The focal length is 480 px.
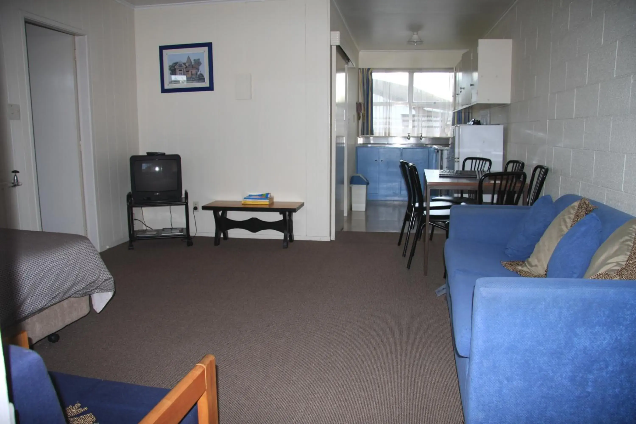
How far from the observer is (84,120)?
4.48 m

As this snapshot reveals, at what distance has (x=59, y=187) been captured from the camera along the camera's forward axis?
4.52 meters

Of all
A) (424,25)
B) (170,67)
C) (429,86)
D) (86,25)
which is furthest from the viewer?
(429,86)

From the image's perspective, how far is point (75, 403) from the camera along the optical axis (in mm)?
1399

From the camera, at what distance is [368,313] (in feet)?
9.98

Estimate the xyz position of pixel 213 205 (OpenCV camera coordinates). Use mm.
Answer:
(-1073, -64, 4945)

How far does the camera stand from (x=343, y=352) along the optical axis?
2514 mm

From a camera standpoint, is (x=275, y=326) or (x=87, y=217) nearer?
(x=275, y=326)

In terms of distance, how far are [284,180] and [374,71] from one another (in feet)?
13.7

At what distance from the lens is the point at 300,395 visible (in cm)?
211

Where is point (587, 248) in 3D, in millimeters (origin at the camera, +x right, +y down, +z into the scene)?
(1092, 150, 1943)

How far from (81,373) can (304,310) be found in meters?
1.33

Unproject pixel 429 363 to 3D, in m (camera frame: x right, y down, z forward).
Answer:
(0.56, 0.75, 2.39)

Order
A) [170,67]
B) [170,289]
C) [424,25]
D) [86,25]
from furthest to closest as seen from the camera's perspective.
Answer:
[424,25], [170,67], [86,25], [170,289]

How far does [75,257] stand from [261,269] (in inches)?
66.7

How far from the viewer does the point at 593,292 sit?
1507 mm

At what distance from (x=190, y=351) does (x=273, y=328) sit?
51 centimetres

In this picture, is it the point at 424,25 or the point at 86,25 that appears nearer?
the point at 86,25

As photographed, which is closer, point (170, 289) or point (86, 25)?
point (170, 289)

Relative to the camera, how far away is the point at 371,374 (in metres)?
2.29

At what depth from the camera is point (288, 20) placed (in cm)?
491

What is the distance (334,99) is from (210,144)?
143 cm

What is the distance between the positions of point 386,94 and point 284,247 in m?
4.69
